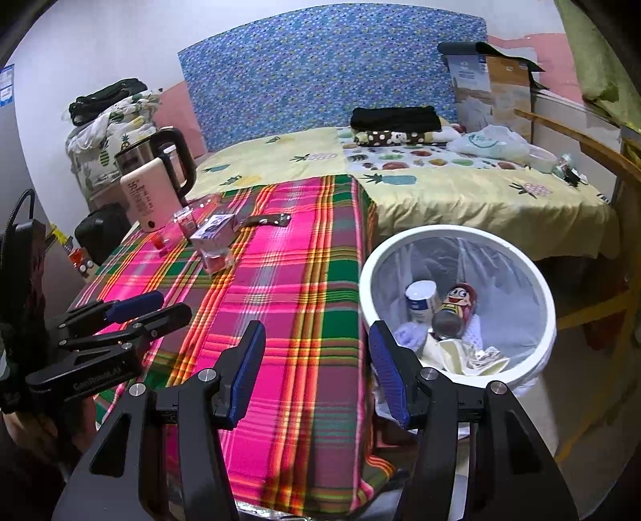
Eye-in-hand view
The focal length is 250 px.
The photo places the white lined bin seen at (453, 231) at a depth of 0.315 m.
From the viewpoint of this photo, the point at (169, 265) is 0.376 m away.
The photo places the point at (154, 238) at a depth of 0.386 m.
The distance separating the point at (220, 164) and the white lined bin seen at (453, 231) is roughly 1.188 m.
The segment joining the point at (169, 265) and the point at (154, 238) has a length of 0.068 m.
